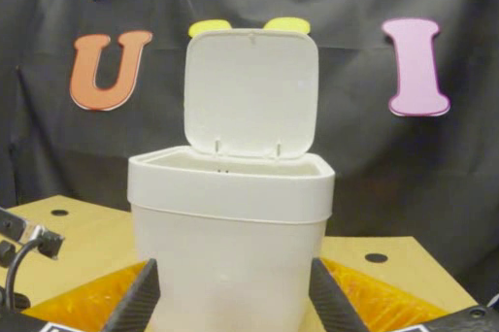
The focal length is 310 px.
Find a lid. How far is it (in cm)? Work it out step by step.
Position in the image: (250, 67)
Edges: (183, 93), (316, 93)
Span in pixels = 316 − 183 = 133 px
Actual span ≈ 19.1 cm
Depth = focal length × actual span ÷ span in pixels = 310 × 19.1 ÷ 133 = 44.5 cm
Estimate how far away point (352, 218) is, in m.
0.758
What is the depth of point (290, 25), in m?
0.810
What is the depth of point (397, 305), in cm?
8.8
